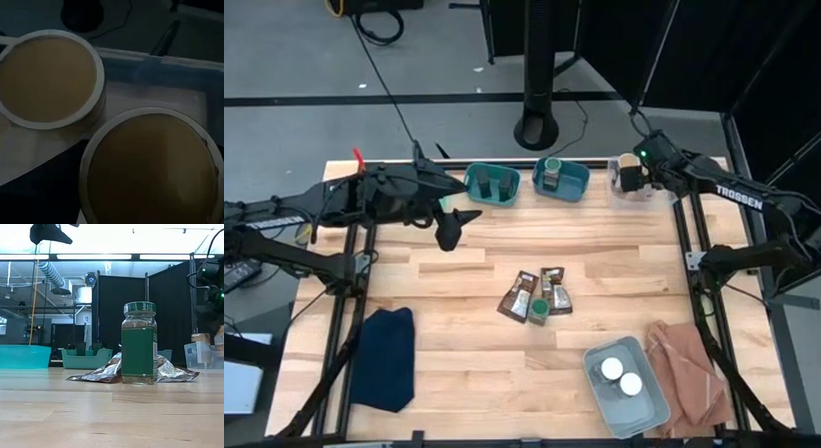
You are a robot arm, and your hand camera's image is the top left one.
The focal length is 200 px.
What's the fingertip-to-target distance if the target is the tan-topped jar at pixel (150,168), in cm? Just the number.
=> 2.8
